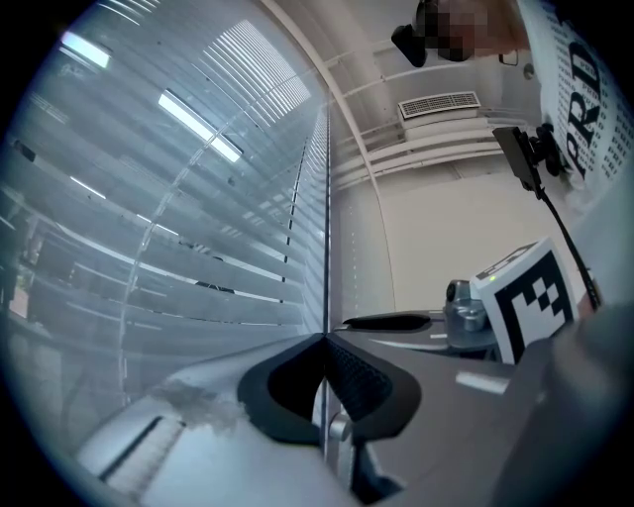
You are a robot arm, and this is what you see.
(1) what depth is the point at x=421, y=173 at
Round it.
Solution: 1.44m
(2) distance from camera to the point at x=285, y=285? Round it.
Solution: 0.14m
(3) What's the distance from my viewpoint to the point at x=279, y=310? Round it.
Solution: 0.14m
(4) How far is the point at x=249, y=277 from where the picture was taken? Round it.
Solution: 0.11m
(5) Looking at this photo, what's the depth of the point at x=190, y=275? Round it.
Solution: 0.07m
